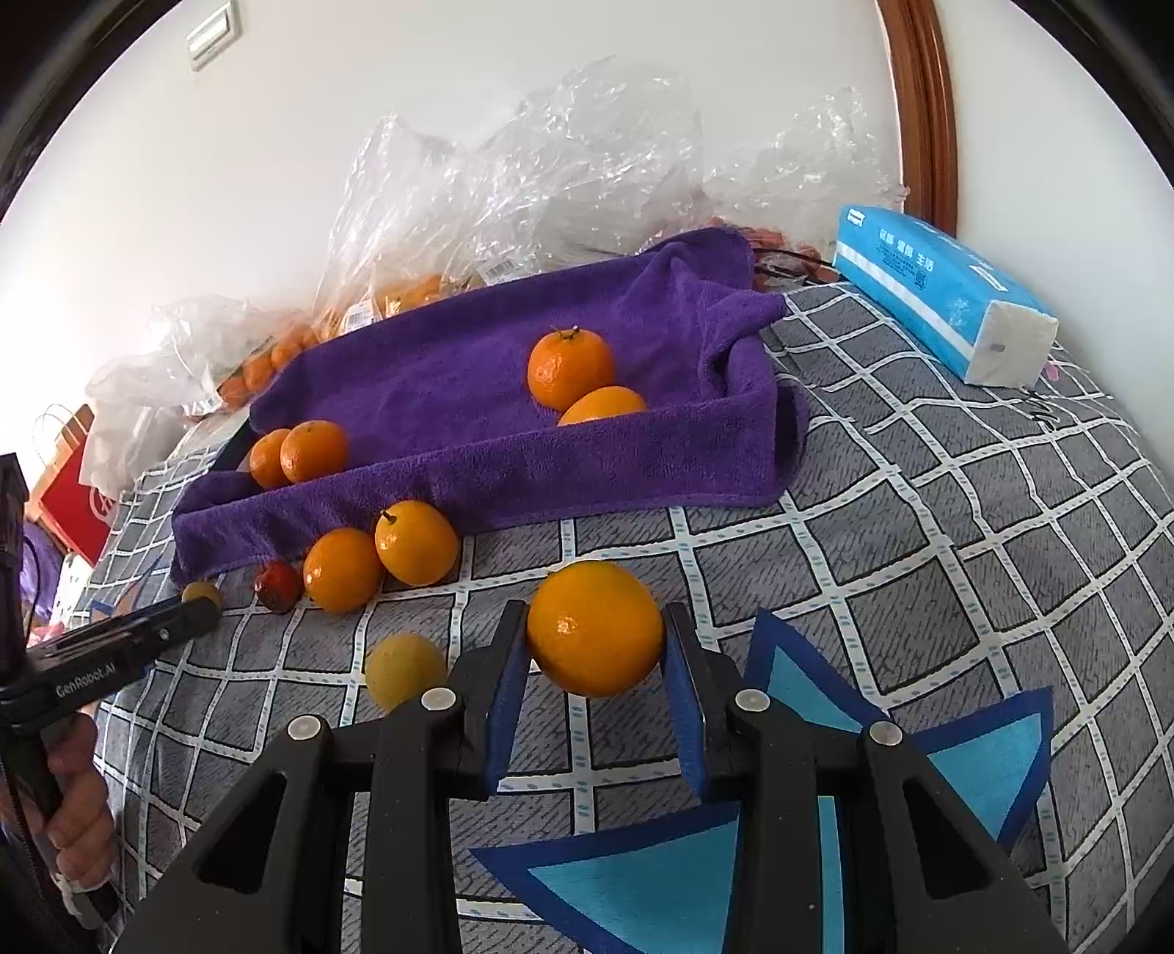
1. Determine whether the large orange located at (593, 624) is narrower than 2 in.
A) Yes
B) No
A
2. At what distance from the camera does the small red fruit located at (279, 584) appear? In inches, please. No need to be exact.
6 in
